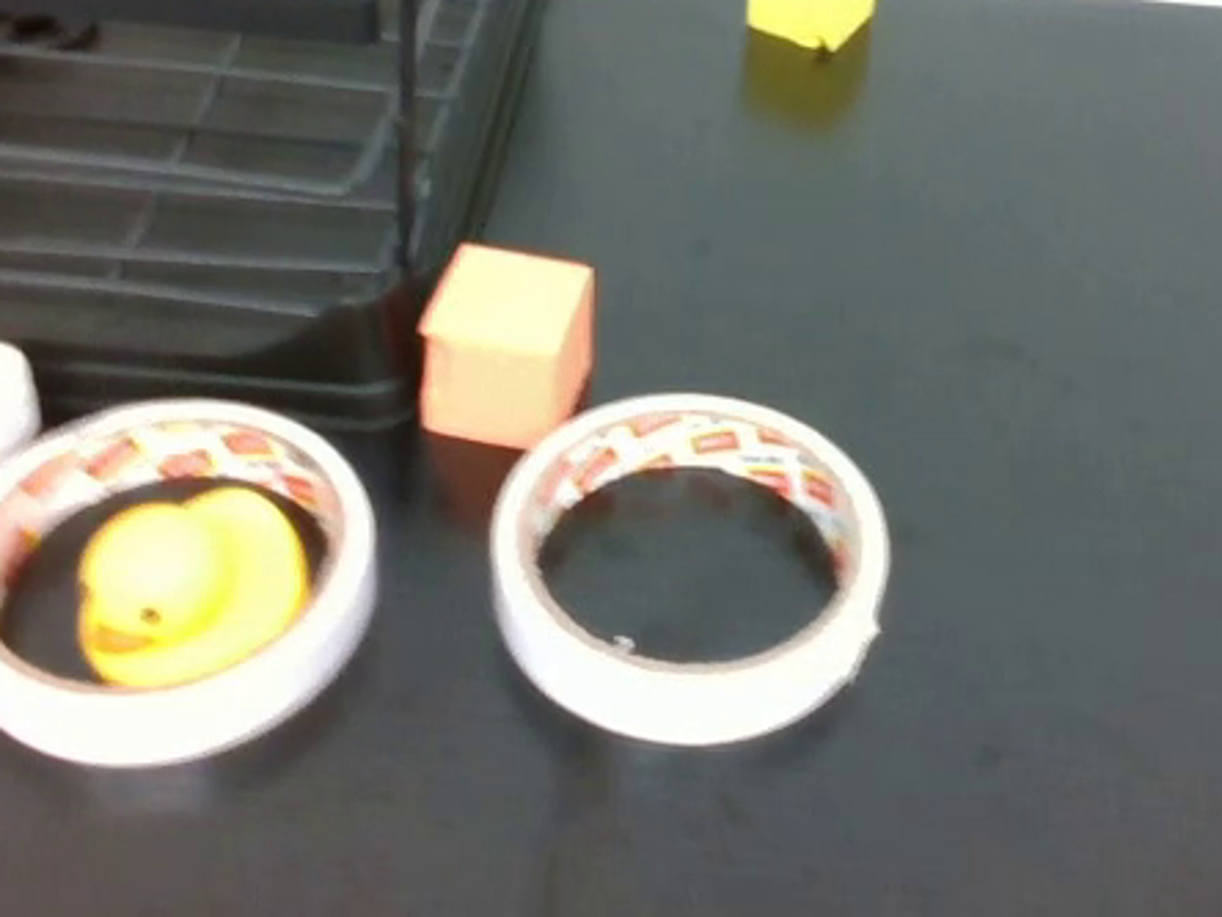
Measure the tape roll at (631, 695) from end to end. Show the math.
True size: about 9.3 cm
Endpoints: (494, 570), (887, 570)
Apparent size = 887 - 494 = 393 px
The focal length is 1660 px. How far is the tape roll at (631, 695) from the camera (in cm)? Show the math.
Distance = focal length * true size / apparent size = 1660 * 9.3 / 393 = 39.3 cm
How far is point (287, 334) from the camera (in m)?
0.427
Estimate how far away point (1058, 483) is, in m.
0.450
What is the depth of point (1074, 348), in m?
0.491
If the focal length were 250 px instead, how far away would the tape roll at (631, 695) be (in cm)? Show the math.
Distance = focal length * true size / apparent size = 250 * 9.3 / 393 = 5.9 cm
